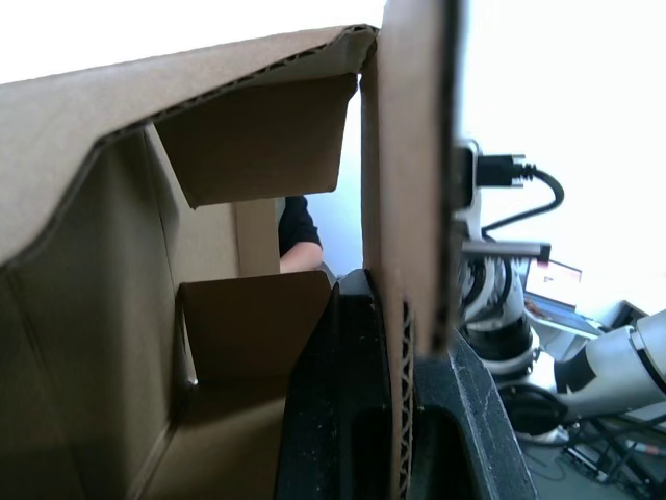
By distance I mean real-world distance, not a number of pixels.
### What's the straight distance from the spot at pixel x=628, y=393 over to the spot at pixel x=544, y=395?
Estimated: 64 millimeters.

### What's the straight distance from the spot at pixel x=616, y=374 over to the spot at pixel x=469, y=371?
Estimated: 359 millimeters.

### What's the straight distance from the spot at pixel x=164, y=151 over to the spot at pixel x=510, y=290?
Estimated: 291 millimeters.

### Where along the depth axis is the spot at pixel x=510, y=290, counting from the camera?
332 millimeters from the camera.

